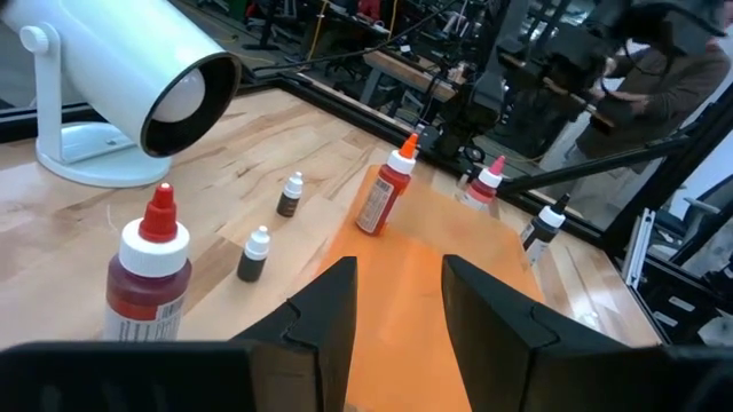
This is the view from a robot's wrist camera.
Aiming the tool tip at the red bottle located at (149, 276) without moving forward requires 10.8 centimeters left and 2.8 centimeters down.
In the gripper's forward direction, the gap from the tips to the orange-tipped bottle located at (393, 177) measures 28.1 centimeters.
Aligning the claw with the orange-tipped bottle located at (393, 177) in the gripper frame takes 1.4 centimeters right and 4.6 centimeters down.
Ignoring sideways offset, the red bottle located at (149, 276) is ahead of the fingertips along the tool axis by 4.7 centimeters.
